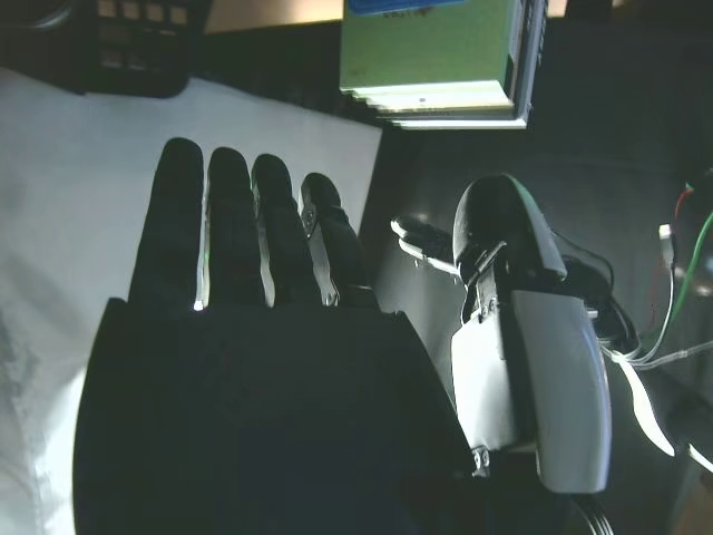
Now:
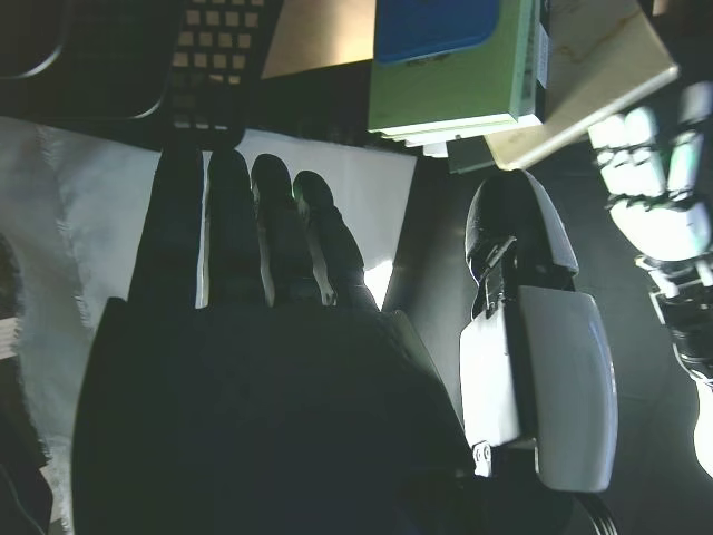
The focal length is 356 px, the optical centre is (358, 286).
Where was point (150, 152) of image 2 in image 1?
[71, 94]
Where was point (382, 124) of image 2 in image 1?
[355, 82]
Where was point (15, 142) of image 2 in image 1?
out of view
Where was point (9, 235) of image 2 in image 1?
out of view
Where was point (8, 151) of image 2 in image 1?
out of view
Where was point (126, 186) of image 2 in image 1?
[40, 135]
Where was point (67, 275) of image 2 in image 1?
out of view
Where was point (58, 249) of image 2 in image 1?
out of view
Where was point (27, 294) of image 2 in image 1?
out of view
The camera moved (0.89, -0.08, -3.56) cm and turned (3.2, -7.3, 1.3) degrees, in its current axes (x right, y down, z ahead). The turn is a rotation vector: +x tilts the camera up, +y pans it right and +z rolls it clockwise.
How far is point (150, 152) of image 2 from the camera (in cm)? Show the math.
In image 1: (71, 94)
Lens distortion: too large to triangulate
Depth by eye ≈ 31.7 cm
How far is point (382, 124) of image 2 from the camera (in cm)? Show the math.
In image 1: (355, 82)
Lens distortion: small
Without the rotation = (355, 82) rotated by (-3.2, 7.3, -1.3) degrees = (396, 106)
Parallax in y = 106 − 124 = -18 px
Pixels from centre = 106 − 286 = -180 px
Depth = (focal length × move down − pixels from centre × move ahead) ÷ parallax = (356 × (-0.08) − (-180) × (-3.56)) ÷ (-18) = (-28.48 − 640.8) ÷ (-18) = -669.28 ÷ (-18) = 37.2 cm
